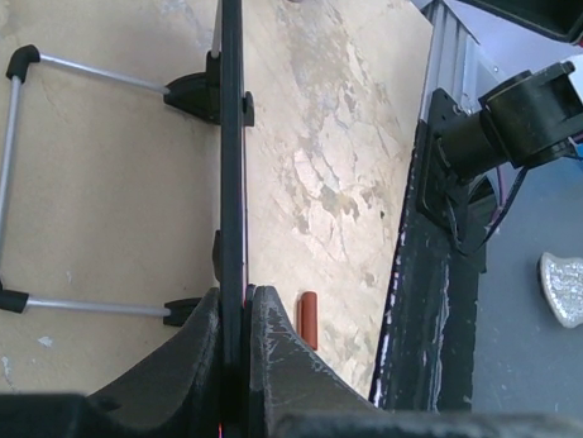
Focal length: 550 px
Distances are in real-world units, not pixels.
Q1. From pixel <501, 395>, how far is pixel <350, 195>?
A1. 24.6cm

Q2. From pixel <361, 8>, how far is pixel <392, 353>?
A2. 39.9cm

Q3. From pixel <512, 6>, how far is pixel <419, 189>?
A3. 30.2cm

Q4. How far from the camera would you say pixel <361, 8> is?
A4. 62.9cm

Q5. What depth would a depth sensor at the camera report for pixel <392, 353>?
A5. 44.6cm

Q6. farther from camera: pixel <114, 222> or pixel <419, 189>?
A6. pixel <419, 189>

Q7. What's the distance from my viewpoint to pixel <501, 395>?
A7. 53.0cm

